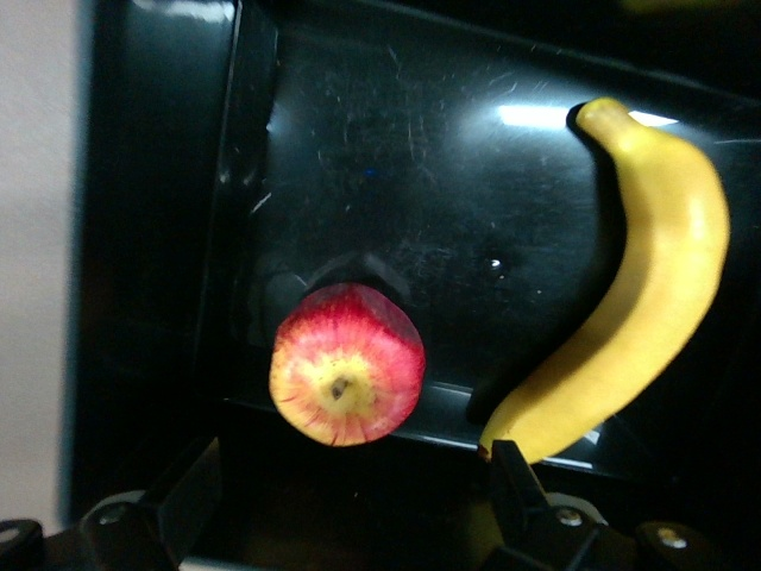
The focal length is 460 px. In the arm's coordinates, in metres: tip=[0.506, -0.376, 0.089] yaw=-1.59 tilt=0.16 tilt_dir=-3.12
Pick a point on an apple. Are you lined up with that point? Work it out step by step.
Apple: at (347, 369)
Going straight down, the gripper lands at: (359, 422)
Offset right in the image ≈ -0.003 m
Offset up in the image ≈ 0.024 m
Image right, in the arm's axes = (cos(yaw), sin(yaw)) = (cos(-1.59), sin(-1.59)) = (-0.019, -1.000)
Image up, in the arm's axes = (-sin(yaw), cos(yaw)) = (1.000, -0.019)
Move = offset right * image right + offset up * image up = -0.003 * (-0.019, -1.000) + 0.024 * (1.000, -0.019) = (0.024, 0.003) m
Goal = tip + move = (0.506, -0.376) + (0.024, 0.003) = (0.530, -0.373) m
Length of the move = sqrt(0.024^2 + 0.003^2) = 0.024 m
Lined up (within 0.02 m)? 0.024 >= 0.02, so no
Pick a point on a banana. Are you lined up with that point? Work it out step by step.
Banana: at (656, 302)
Going straight down, the gripper lands at: (359, 422)
Offset right in the image ≈ 0.133 m
Offset up in the image ≈ 0.043 m
Image right, in the arm's axes = (cos(yaw), sin(yaw)) = (cos(-1.59), sin(-1.59)) = (-0.019, -1.000)
Image up, in the arm's axes = (-sin(yaw), cos(yaw)) = (1.000, -0.019)
Move = offset right * image right + offset up * image up = 0.133 * (-0.019, -1.000) + 0.043 * (1.000, -0.019) = (0.040, -0.134) m
Goal = tip + move = (0.506, -0.376) + (0.040, -0.134) = (0.546, -0.510) m
Length of the move = sqrt(0.040^2 + (-0.134)^2) = 0.140 m
Lined up (within 0.02 m)? 0.140 >= 0.02, so no
